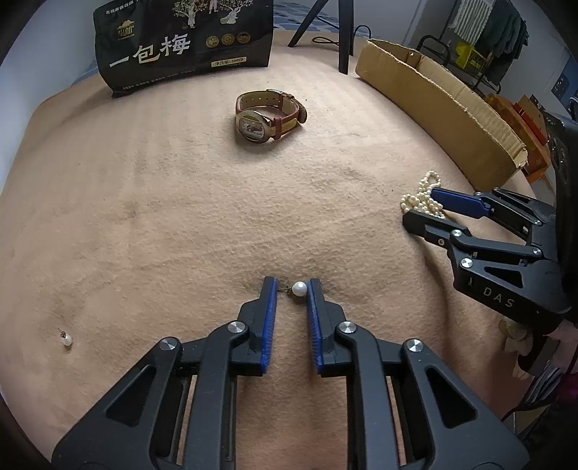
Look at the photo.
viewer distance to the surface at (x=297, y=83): 23 centimetres
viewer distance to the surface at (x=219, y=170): 15 centimetres
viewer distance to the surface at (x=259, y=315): 9 centimetres
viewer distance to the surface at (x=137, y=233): 12 centimetres
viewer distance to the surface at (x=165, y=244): 12 centimetres
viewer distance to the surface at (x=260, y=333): 8 centimetres
